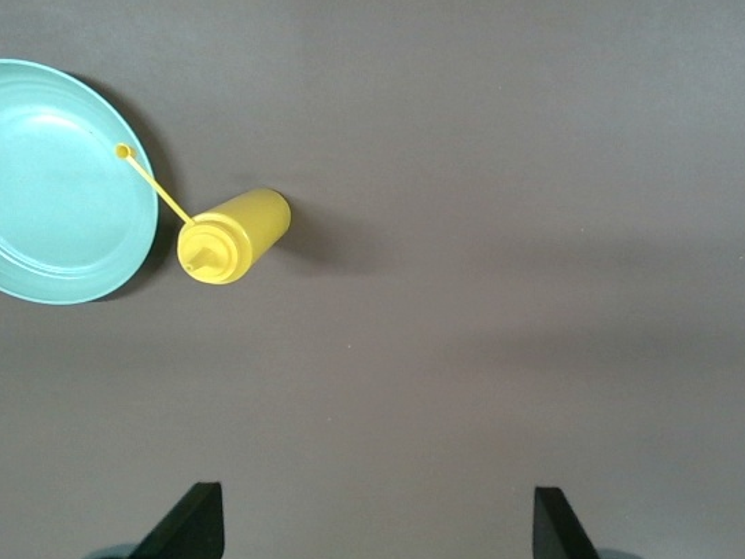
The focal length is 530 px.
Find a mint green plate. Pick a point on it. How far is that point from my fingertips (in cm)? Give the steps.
Where the fingertips would meet: pixel (382, 498), depth ≈ 16.4 cm
Mint green plate: pixel (65, 212), depth ≈ 46.2 cm
Forward = object depth − fingertip depth = 46.2 − 16.4 = 29.8 cm
Right of the fingertips ≈ -29.9 cm
Down from the fingertips ≈ -14.1 cm
Straight-line distance = √(forward² + right² + down²) = √(29.8² + (-29.9)² + (-14.1)²) = 44.5 cm
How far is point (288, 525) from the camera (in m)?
0.582
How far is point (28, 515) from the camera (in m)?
0.570
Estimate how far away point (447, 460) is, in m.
0.559
